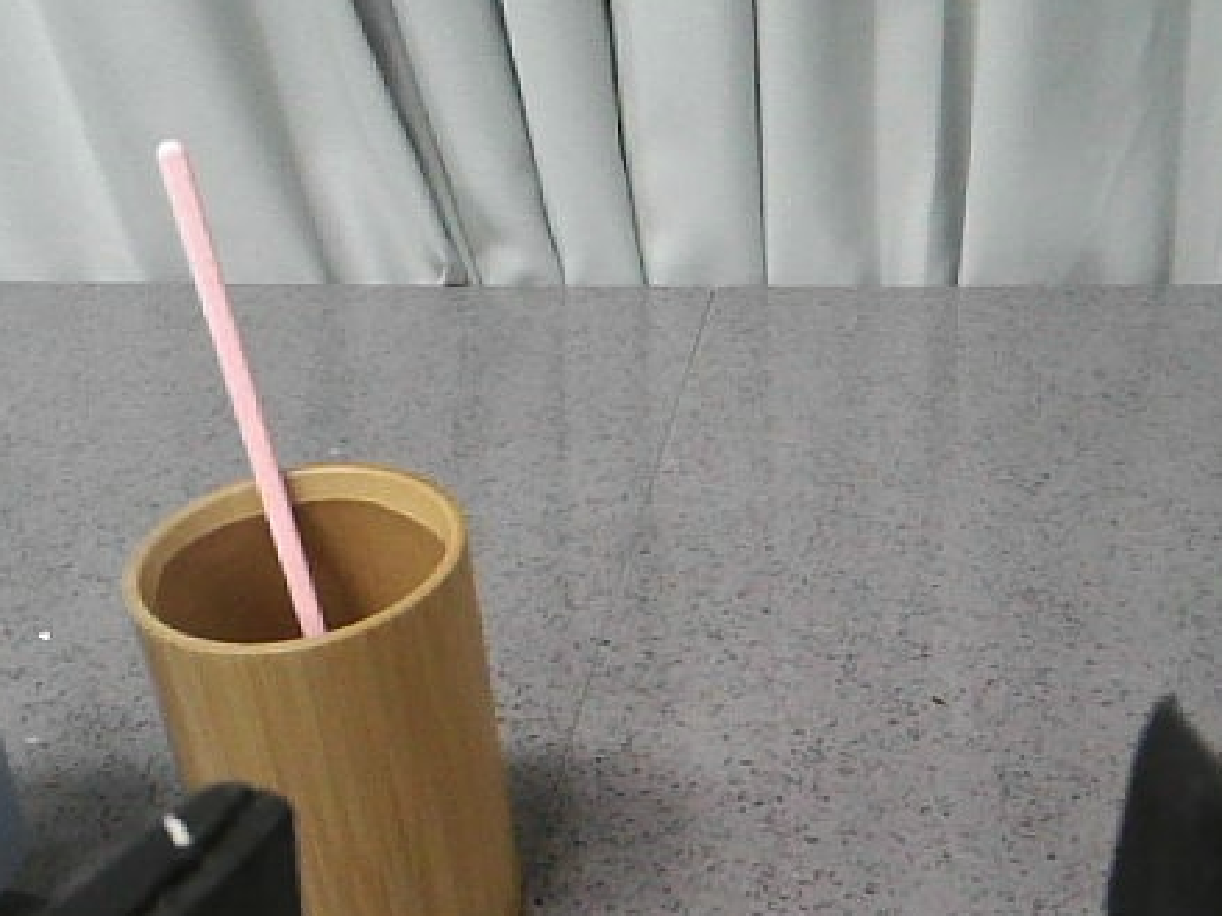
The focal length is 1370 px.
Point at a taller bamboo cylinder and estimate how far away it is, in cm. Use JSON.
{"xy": [332, 739], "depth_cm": 31.6}
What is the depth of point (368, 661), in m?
0.309
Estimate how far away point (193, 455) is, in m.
0.656
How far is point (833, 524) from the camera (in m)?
0.570
